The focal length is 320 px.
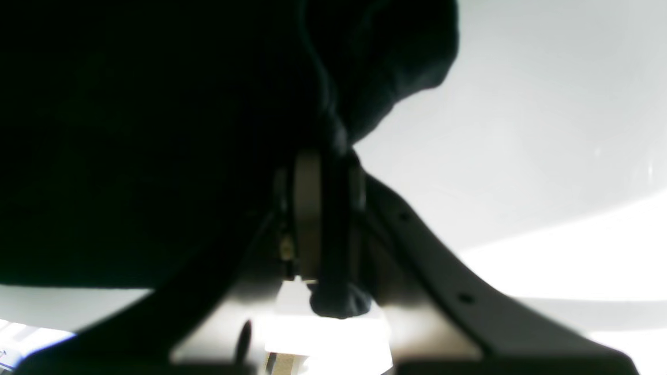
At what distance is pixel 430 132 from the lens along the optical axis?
0.492 ft

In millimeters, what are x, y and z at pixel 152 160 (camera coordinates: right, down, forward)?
(-73, -11, 126)

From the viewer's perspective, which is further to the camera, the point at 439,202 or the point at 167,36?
the point at 439,202

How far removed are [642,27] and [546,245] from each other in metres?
0.11

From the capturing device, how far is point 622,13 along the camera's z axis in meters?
0.14

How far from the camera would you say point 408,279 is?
6.6 centimetres

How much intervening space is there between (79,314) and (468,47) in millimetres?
233

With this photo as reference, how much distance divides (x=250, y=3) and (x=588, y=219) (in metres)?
0.18

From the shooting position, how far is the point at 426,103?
0.483 ft

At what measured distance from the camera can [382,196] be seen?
0.295ft

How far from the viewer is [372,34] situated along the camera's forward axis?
0.11m

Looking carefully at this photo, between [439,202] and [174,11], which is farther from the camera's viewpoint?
[439,202]

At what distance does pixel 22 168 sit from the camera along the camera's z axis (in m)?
0.13

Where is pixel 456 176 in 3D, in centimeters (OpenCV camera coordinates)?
(6.0, -0.5, 15.5)

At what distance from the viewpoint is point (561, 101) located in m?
0.15

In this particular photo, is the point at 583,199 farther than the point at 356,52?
Yes

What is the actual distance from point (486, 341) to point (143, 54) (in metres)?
0.14

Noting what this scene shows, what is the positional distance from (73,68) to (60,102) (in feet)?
0.05

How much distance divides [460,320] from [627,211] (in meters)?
0.17

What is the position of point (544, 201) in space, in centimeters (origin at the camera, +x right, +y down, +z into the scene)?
(10.5, 0.7, 15.8)

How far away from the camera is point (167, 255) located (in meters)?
0.14
